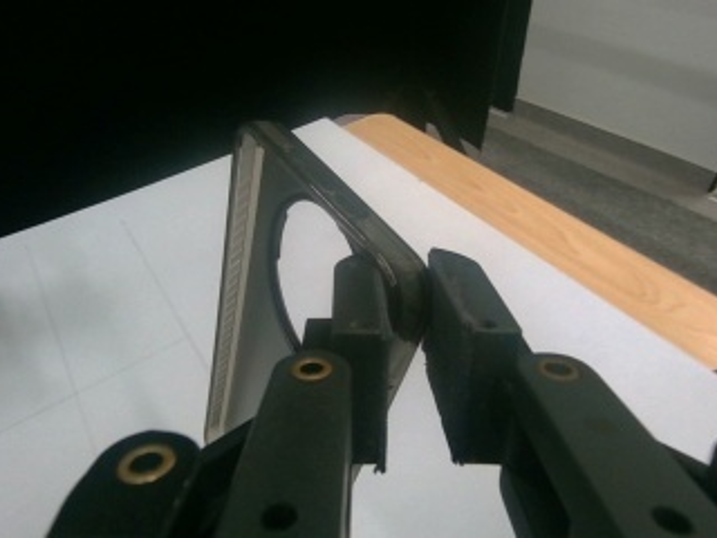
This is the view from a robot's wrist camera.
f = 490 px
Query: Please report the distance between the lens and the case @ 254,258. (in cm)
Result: 16.1 cm
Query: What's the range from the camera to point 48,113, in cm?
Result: 84.1 cm
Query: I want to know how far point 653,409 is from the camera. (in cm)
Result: 33.8 cm
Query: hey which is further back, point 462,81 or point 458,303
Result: Point 462,81
